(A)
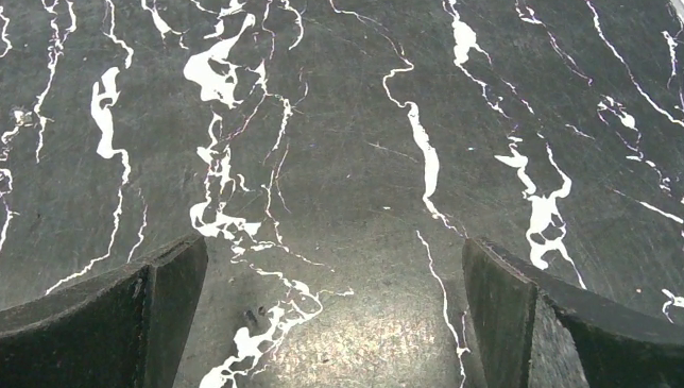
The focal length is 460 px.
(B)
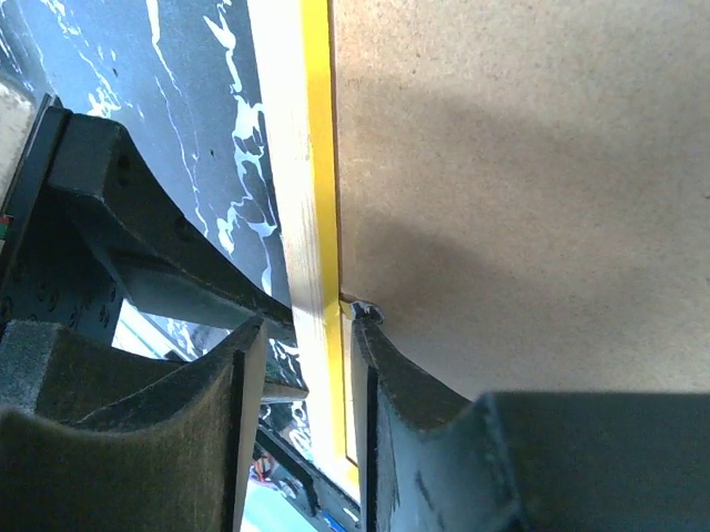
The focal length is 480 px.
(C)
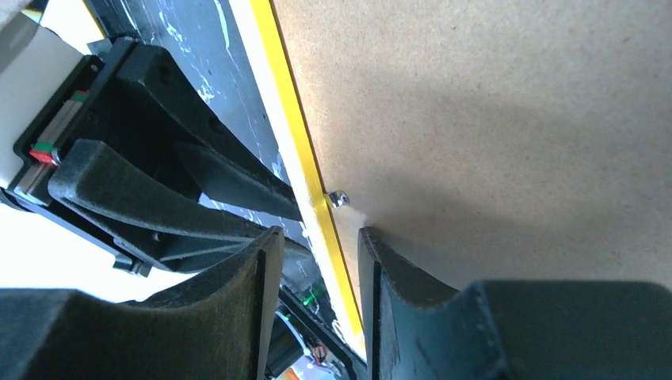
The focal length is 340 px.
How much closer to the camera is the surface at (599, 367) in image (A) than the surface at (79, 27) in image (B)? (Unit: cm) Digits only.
12.8
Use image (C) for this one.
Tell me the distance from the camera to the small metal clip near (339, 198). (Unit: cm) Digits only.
15.3
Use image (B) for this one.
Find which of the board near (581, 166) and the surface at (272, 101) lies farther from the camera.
surface at (272, 101)
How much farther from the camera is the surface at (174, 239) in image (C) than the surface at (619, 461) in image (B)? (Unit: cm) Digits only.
14.4
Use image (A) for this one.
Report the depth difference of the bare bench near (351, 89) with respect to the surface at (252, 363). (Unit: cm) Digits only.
4.7
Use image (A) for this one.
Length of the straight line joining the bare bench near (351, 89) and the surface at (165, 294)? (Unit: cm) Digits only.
13.3
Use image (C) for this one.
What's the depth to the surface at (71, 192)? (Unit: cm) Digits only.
11.1
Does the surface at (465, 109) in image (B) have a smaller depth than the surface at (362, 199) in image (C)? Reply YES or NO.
YES
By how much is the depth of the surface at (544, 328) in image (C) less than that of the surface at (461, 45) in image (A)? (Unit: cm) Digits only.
19.4
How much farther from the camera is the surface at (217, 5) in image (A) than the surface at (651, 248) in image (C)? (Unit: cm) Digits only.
17.0
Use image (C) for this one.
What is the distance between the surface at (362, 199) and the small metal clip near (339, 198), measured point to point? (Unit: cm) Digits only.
1.3
